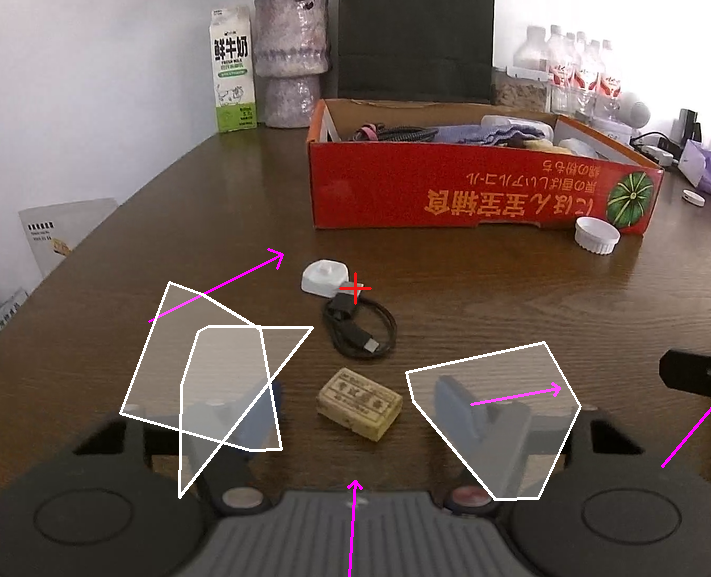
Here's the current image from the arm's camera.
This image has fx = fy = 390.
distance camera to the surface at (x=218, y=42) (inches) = 21.3
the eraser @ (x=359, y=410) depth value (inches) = 6.0
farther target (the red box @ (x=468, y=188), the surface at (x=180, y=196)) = surface at (x=180, y=196)
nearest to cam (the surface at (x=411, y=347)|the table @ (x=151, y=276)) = surface at (x=411, y=347)
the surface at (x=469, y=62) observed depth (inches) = 21.1
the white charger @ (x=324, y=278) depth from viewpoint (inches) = 9.2
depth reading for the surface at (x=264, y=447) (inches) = 6.0
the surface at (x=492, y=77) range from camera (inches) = 21.8
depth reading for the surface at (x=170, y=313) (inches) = 8.8
